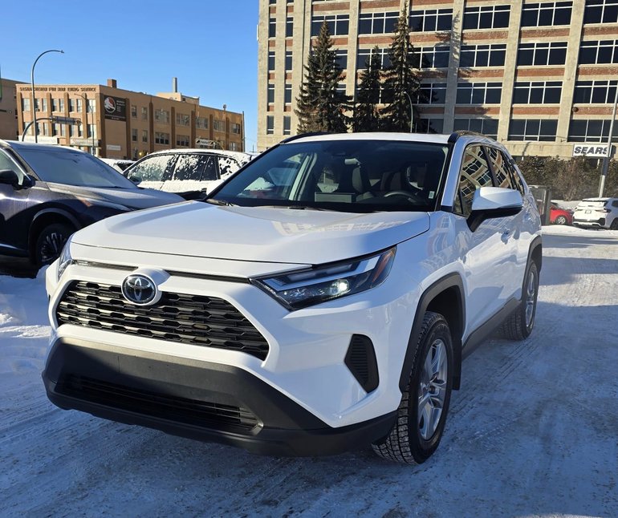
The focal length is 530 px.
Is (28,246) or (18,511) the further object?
(28,246)

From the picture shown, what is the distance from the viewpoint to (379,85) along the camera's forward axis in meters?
47.8

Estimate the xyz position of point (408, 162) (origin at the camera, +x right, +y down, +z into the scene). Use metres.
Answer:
(0.64, -0.62, 3.38)

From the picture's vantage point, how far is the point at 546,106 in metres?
45.2

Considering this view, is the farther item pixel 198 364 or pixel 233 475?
pixel 233 475

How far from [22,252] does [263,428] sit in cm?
544

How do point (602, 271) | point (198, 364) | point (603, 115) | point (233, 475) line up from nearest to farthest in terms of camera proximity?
point (198, 364) < point (233, 475) < point (602, 271) < point (603, 115)

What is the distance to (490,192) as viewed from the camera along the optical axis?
3.05m

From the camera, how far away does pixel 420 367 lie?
2449 millimetres

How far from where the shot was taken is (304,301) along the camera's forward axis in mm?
2045

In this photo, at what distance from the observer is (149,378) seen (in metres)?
2.12

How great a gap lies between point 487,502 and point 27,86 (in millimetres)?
88954

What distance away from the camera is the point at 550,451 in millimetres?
2891

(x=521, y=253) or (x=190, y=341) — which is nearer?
(x=190, y=341)

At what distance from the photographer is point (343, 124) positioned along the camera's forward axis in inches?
1937

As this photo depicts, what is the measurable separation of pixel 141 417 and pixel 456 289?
1.73 m

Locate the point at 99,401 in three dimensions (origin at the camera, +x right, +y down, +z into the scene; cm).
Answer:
(-91, 62, 228)

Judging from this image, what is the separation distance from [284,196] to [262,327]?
1.59 metres

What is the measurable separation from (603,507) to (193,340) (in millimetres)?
1994

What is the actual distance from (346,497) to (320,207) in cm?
155

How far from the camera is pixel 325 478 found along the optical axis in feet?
8.44

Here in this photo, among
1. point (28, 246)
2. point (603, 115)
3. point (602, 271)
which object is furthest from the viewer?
point (603, 115)

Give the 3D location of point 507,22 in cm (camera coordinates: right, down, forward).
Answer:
(1728, -2056, 4572)
